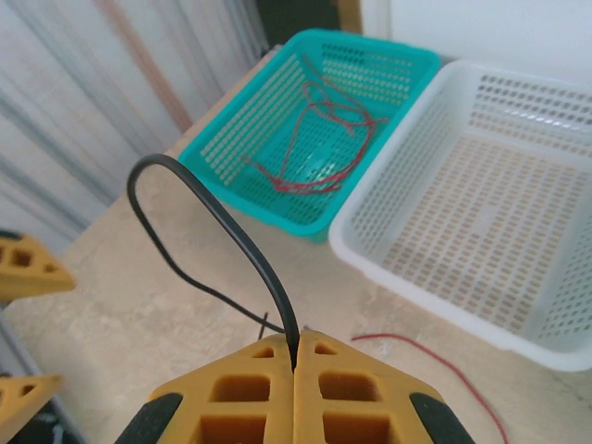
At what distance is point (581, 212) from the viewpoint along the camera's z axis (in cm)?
44.8

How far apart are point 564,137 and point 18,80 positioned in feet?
2.57

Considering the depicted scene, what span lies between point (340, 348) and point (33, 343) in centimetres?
64.4

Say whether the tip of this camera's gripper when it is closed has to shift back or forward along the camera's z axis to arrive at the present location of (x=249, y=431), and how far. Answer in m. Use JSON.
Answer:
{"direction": "back", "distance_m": 0.033}

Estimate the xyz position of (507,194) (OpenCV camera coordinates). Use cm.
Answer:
(28.7, -3.4, 48.7)

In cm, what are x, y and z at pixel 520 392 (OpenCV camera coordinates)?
(23.5, 17.9, 37.5)

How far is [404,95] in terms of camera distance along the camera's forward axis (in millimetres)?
594

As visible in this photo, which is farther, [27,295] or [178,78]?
[178,78]

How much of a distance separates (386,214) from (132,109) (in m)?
0.53

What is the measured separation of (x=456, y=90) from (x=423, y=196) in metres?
0.16

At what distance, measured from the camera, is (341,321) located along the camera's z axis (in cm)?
45.9

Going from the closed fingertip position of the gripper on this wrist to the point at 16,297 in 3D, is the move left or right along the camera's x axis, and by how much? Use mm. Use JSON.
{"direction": "left", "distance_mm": 162}

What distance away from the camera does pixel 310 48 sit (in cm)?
64.0

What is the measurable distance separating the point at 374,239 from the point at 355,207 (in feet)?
0.23

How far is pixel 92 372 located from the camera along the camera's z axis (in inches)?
19.83

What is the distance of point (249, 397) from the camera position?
0.240ft

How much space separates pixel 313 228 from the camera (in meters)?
0.41

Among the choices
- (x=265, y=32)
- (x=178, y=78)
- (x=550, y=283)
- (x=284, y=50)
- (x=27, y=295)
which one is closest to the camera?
(x=27, y=295)

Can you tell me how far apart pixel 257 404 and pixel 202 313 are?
18.78 inches

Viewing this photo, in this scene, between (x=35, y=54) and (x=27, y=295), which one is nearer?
(x=27, y=295)

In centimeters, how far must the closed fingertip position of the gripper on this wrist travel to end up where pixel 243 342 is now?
40.6

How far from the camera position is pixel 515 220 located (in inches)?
18.32

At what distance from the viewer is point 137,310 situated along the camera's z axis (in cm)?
54.0

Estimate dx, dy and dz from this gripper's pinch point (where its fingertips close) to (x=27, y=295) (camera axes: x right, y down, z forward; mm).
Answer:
(-156, 10, 117)

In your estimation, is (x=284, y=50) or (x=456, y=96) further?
(x=284, y=50)

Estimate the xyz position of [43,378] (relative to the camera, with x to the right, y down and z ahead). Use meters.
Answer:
(-0.124, 0.079, 0.179)

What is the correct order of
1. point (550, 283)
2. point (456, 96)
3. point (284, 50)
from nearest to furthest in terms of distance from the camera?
point (550, 283)
point (456, 96)
point (284, 50)
